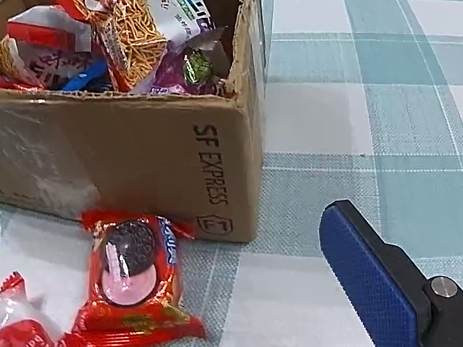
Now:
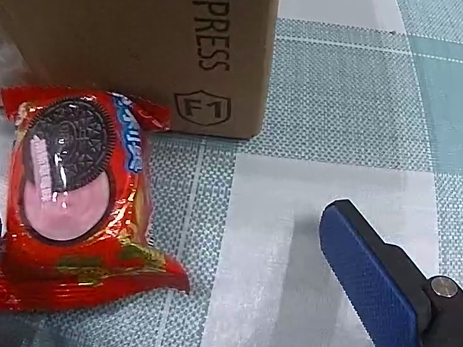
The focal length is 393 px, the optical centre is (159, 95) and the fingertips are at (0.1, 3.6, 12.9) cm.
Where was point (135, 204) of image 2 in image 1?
[172, 284]
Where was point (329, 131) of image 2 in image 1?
[306, 235]
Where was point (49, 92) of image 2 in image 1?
[116, 214]
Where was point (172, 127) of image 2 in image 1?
[196, 237]
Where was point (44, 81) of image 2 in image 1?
[112, 207]
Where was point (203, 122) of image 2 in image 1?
[216, 233]
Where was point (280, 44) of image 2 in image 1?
[275, 173]
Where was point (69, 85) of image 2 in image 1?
[129, 210]
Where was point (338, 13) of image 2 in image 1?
[321, 141]
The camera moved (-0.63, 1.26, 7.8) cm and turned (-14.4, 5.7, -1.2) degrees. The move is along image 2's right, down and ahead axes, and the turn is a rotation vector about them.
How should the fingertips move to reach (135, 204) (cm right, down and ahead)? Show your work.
Same point in image 1: (172, 284)
Lens distortion: too large to triangulate
Depth by eye ≈ 11.0 cm
Right of the camera = (x − centre x) × depth ÷ focal length = (135 − 159) × 11.0 ÷ 393 = -0.7 cm
Down from the camera = (y − centre y) × depth ÷ focal length = (204 − 95) × 11.0 ÷ 393 = 3.1 cm
Offset = (right, down, depth) − fingertips = (-0.7, 3.1, 11.0) − (0.1, 3.6, 12.9) = (-0.8, -0.5, -1.9) cm
Would the fingertips close on that exact spot? yes
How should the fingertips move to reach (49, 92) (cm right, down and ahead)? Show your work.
Same point in image 1: (116, 214)
Lens distortion: small
Without the rotation = (116, 214) rotated by (14.4, -5.7, 1.2) degrees = (77, 111)
Disparity in x = 77 − 49 = 28 px
Pixels from centre = 77 − 159 = -82 px
Depth = (focal length × move right − pixels from centre × move ahead) ÷ disparity = (393 × (-0.63) − (-82) × 7.8) ÷ 28 = (-247.59 − (-639.6)) ÷ 28 = 392.01 ÷ 28 = 14.0 cm
Right of the camera = (x − centre x) × depth ÷ focal length = (49 − 159) × 14.0 ÷ 393 = -3.9 cm
Down from the camera = (y − centre y) × depth ÷ focal length = (92 − 95) × 14.0 ÷ 393 = -0.1 cm
Offset = (right, down, depth) − fingertips = (-3.9, -0.1, 14.0) − (0.1, 3.6, 12.9) = (-4.0, -3.7, 1.1) cm
Would the fingertips close on that exact spot? no
